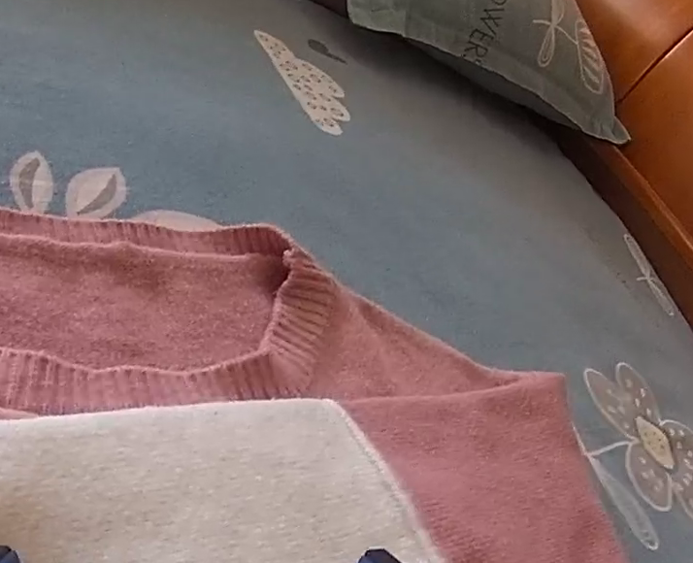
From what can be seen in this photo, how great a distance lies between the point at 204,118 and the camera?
0.387 meters

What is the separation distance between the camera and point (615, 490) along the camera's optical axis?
0.398m

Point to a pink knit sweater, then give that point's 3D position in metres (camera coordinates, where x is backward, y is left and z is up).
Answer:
[102,309], at (-0.240, 0.084, -0.009)

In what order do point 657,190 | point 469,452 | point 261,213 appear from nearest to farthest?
point 469,452 < point 261,213 < point 657,190

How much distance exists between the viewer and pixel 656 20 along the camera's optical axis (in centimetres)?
90.4

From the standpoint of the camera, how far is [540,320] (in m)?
0.490

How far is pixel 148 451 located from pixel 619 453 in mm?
345

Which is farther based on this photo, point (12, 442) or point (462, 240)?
point (462, 240)

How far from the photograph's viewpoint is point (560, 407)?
371mm

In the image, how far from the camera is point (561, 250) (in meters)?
0.631

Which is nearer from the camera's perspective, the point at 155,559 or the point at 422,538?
the point at 155,559

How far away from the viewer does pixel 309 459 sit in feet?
0.763

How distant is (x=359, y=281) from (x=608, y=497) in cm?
19.1

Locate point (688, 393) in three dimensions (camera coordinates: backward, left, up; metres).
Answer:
(-0.619, -0.325, -0.091)

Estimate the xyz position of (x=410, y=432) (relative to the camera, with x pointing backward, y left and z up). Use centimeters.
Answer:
(-28.2, -2.6, -5.9)

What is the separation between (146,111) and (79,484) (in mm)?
234

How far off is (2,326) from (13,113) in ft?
0.419

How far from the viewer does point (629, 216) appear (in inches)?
34.30
